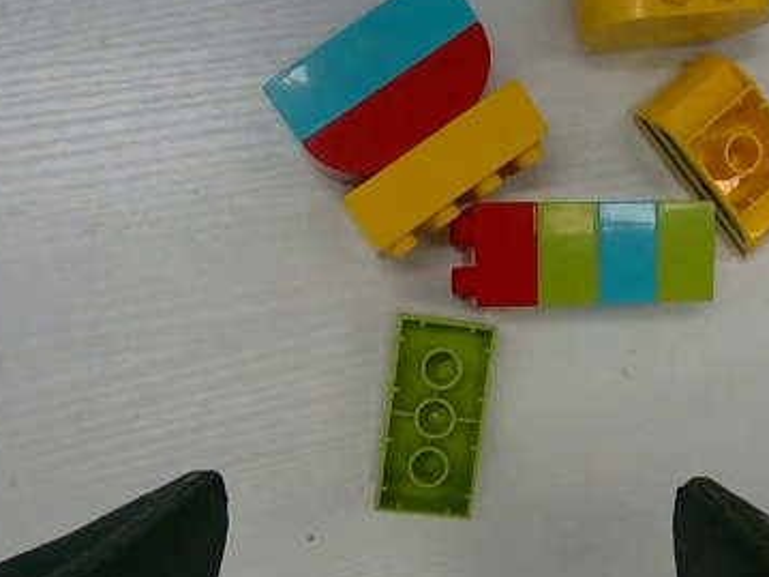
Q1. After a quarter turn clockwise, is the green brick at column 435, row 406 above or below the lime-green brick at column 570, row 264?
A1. above

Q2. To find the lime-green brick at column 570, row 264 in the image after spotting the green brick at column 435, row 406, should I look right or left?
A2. right

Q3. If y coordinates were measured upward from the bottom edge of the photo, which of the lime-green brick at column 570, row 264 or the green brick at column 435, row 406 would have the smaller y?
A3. the green brick

